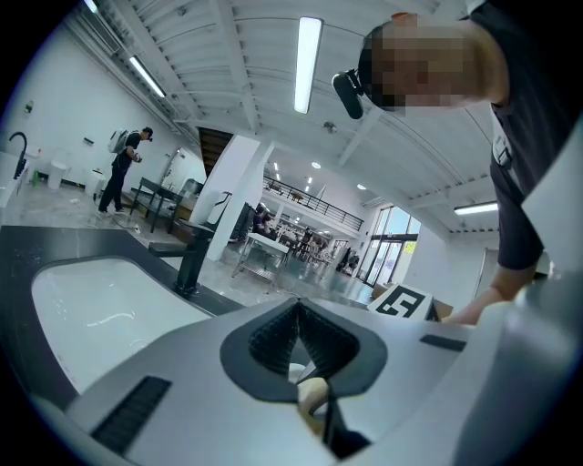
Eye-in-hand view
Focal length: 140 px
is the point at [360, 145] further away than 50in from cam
yes
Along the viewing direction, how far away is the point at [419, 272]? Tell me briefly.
The point at [419, 272] has a depth from the camera of 344.1cm.
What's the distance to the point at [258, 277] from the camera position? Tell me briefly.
The camera is separated from the point at [258, 277] by 263.4cm.
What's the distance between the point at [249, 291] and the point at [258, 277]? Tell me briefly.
The segment joining the point at [249, 291] and the point at [258, 277] has a length of 68.1cm.
